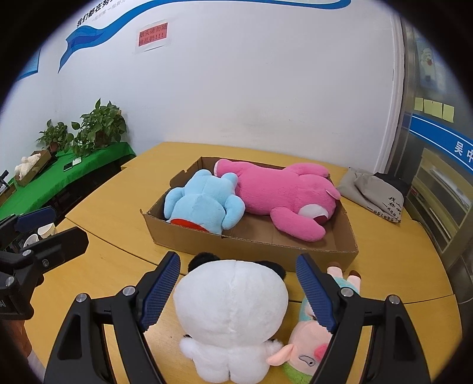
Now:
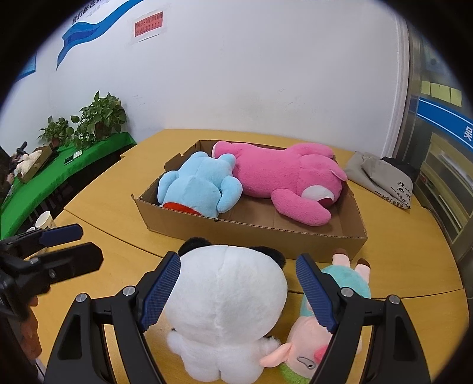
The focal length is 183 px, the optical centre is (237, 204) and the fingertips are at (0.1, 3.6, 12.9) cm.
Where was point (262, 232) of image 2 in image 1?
[264, 248]
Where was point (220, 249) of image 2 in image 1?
[231, 264]
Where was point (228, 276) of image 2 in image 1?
[240, 287]
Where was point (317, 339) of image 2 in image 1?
[318, 339]
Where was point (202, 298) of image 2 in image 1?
[218, 306]
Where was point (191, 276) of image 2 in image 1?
[207, 287]
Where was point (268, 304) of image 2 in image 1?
[273, 311]
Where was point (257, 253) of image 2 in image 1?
[262, 267]
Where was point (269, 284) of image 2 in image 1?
[274, 293]
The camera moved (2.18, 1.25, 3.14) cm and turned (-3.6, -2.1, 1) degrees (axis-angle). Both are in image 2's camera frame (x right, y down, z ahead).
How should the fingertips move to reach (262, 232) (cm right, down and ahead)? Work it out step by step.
Match in image 1: (264, 248)
Lens distortion: small
Without the rotation = (264, 248) rotated by (3.6, 2.1, -1) degrees = (271, 236)
Parallax in x = 271 - 262 = 9 px, too small to triangulate
Depth by eye ≈ 28.6 cm
Right of the camera ≈ 4.1 cm
Down from the camera ≈ 4.6 cm
From the fingertips = (right, down, depth) - fingertips = (4.1, 4.6, 28.6) - (0.1, 3.6, 12.9) = (4.0, 1.0, 15.7) cm
Between the fingers? no
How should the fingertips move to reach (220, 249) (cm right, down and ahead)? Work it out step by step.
Match in image 1: (231, 264)
Lens distortion: small
Without the rotation = (231, 264) rotated by (3.6, 2.1, -1) degrees = (239, 252)
Parallax in x = 239 - 220 = 19 px
Pixels from centre = 239 - 237 = 2 px
Depth = (focal length · move right - pixels from centre · move ahead) / parallax = (183 · 2.18 - 2 · 3.14) / 19 = (398.94 - 6.28) / 19 = 392.66 / 19 = 20.7 cm
Right of the camera ≈ -1.9 cm
Down from the camera ≈ 5.3 cm
From the fingertips = (right, down, depth) - fingertips = (-1.9, 5.3, 20.7) - (0.1, 3.6, 12.9) = (-2.0, 1.7, 7.8) cm
Between the fingers? no
